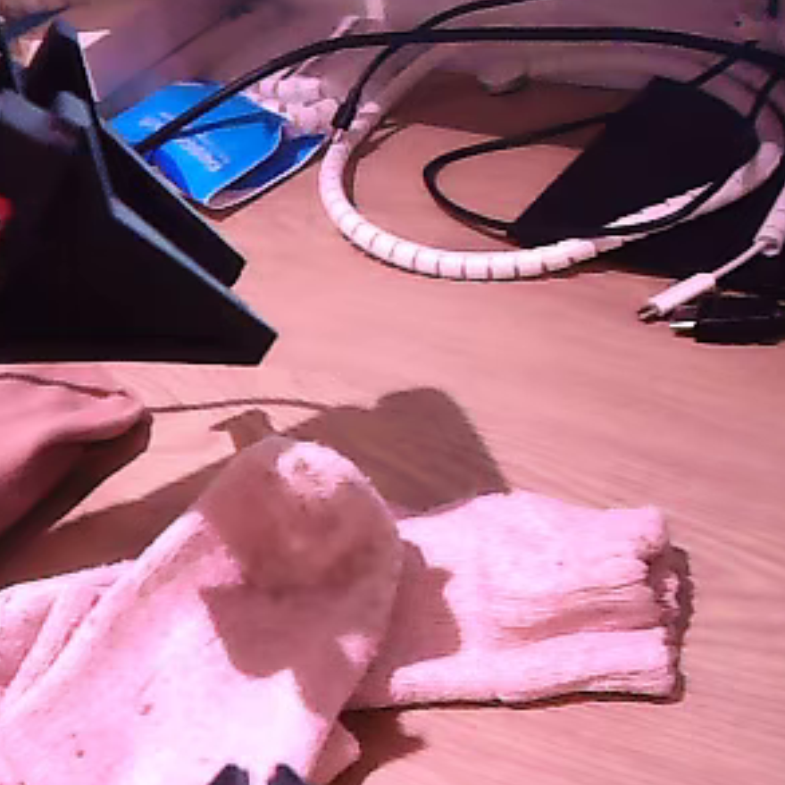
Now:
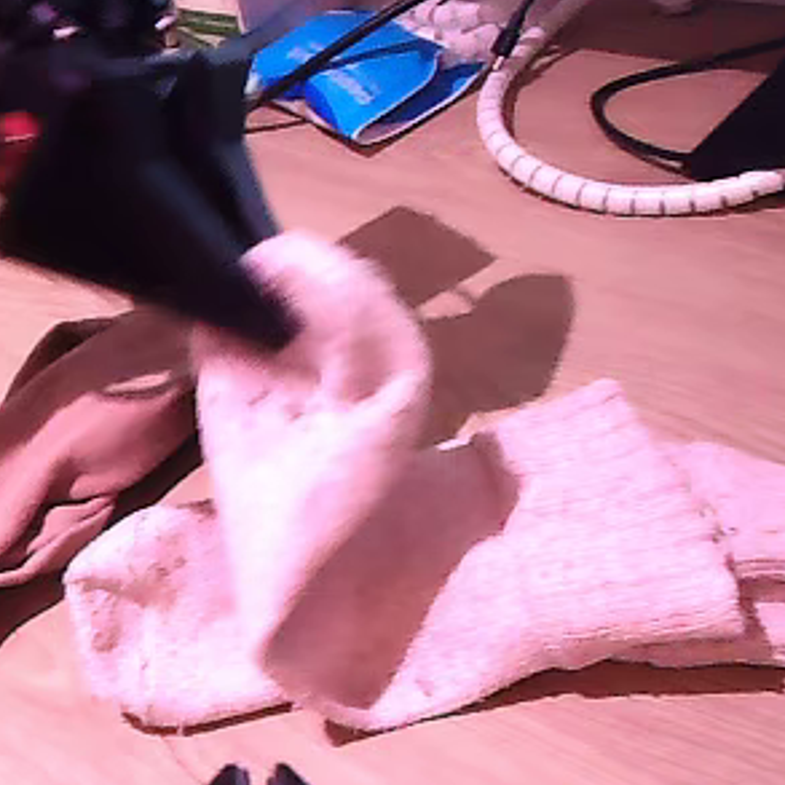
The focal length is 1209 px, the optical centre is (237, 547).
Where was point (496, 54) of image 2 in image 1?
[336, 127]
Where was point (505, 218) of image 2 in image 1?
[347, 280]
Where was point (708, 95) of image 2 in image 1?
[529, 168]
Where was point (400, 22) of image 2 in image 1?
[246, 95]
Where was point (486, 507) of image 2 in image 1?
[334, 552]
